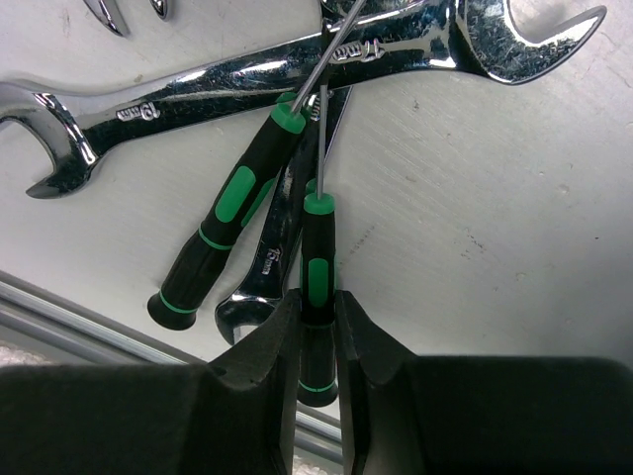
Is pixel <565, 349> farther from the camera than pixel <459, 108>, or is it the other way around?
Pixel <565, 349>.
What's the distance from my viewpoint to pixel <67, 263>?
About 15.7cm.
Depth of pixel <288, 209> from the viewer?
About 13.3cm.
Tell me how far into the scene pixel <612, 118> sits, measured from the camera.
About 11.4cm.
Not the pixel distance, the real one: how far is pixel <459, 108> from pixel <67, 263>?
About 15.8cm.
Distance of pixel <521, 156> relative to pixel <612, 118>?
About 2.6cm.
